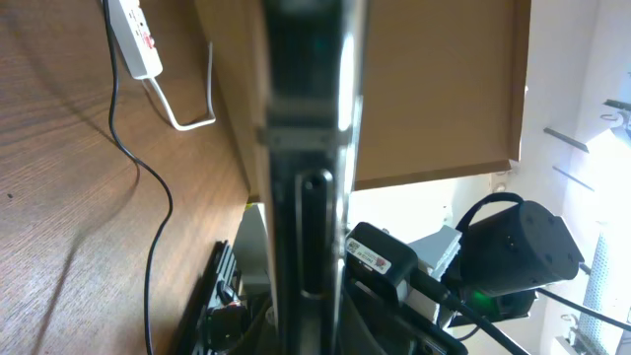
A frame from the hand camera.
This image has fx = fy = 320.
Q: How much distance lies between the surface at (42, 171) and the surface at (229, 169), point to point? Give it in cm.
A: 51.7 cm.
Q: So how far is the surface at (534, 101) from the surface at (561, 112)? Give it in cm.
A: 24.2 cm.
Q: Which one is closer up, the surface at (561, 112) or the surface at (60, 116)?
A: The surface at (60, 116).
